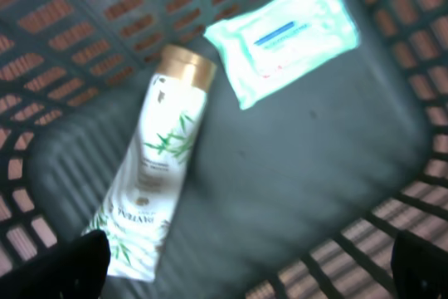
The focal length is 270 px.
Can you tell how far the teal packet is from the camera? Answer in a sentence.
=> From the viewpoint of this photo, the teal packet is 247 millimeters away.
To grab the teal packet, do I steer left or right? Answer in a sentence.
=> In this image, the teal packet sits on the gripper's right.
